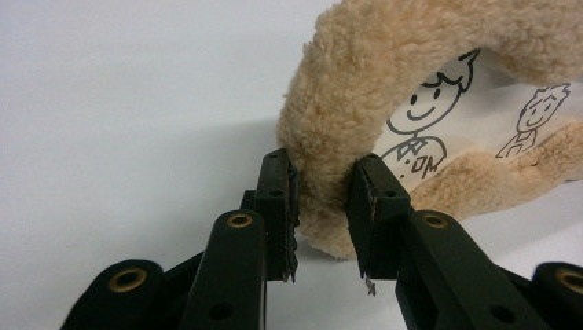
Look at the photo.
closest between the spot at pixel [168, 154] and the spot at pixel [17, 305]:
the spot at pixel [17, 305]
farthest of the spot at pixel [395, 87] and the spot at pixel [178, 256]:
the spot at pixel [178, 256]
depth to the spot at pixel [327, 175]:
0.094 meters
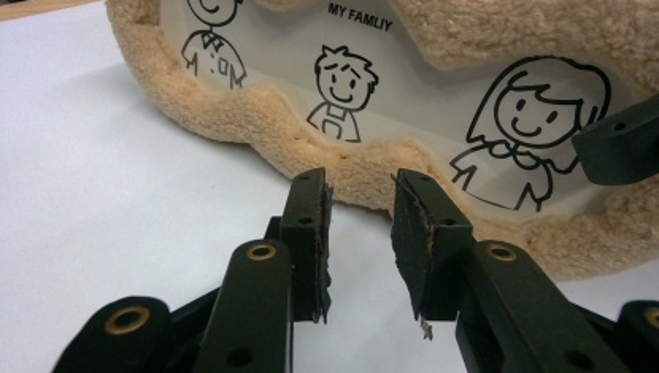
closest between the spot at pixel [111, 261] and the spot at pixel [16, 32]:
the spot at pixel [111, 261]
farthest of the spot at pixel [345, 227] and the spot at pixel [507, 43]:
the spot at pixel [345, 227]
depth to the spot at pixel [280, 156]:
0.190 meters
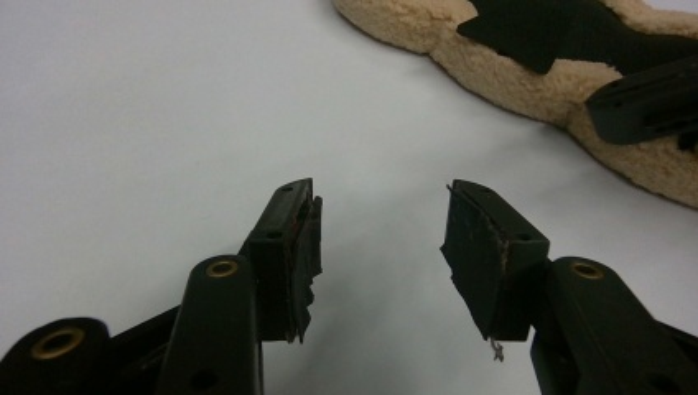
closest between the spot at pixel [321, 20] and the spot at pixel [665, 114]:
the spot at pixel [665, 114]
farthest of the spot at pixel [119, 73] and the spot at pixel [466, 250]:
the spot at pixel [119, 73]
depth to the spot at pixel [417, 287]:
0.142 meters
